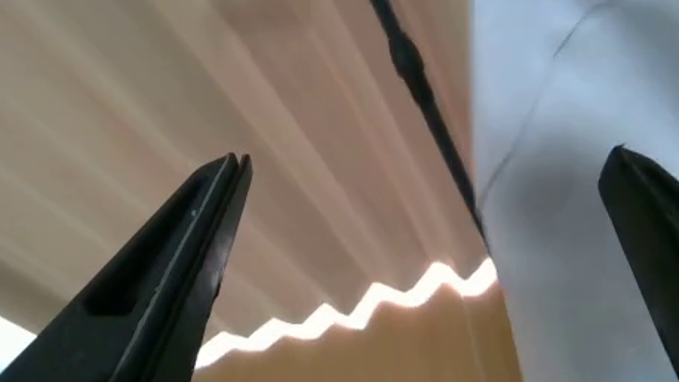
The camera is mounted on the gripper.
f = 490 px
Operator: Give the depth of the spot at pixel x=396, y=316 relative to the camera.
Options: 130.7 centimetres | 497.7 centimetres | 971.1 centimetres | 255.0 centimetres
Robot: 130.7 centimetres
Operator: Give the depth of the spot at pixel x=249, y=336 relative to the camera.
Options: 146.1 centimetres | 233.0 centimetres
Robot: 146.1 centimetres
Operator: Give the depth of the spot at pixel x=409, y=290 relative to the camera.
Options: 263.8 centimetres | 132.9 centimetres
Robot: 132.9 centimetres
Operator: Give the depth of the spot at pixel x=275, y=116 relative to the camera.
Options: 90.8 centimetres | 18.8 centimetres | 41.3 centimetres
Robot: 90.8 centimetres
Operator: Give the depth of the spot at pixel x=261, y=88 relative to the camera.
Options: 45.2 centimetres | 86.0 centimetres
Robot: 86.0 centimetres
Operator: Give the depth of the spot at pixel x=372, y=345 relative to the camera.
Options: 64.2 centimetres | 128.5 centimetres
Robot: 128.5 centimetres
